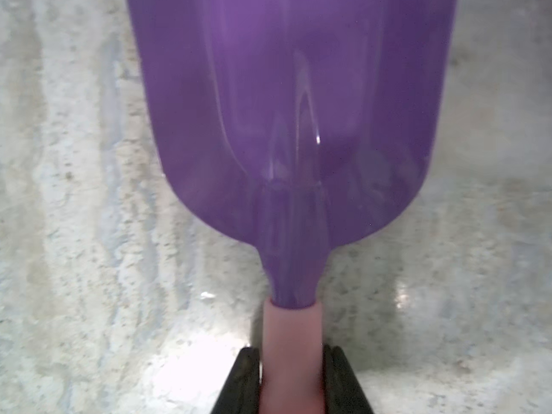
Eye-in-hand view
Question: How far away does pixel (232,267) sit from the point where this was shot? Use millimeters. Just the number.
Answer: 94

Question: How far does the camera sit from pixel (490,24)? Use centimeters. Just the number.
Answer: 7.3

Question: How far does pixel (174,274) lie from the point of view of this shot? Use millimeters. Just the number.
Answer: 97

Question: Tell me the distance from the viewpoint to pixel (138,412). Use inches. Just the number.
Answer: 4.4

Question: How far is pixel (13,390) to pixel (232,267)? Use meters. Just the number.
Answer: 0.102

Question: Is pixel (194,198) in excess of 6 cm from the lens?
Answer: Yes

